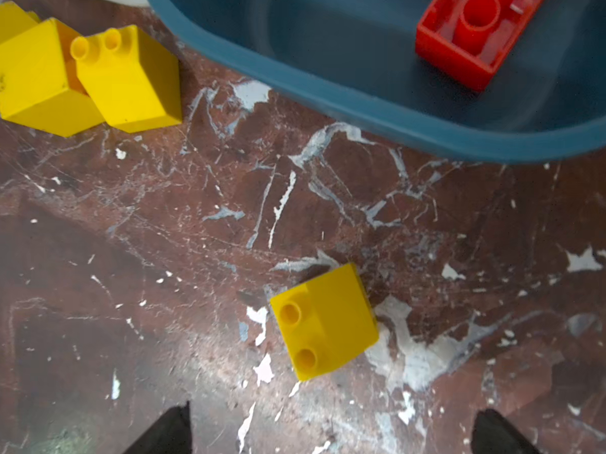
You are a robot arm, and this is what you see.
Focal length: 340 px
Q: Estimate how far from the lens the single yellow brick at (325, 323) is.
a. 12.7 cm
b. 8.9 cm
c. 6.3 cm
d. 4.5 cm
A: a.
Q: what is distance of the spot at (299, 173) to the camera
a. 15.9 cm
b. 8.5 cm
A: a.
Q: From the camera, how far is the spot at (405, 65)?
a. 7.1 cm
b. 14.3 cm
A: b.
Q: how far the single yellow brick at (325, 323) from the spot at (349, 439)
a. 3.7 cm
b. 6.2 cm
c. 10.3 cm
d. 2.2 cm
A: b.
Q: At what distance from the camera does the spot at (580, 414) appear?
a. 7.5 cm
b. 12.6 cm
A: b.
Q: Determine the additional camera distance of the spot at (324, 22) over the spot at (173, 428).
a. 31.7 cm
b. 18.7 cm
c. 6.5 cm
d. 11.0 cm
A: c.
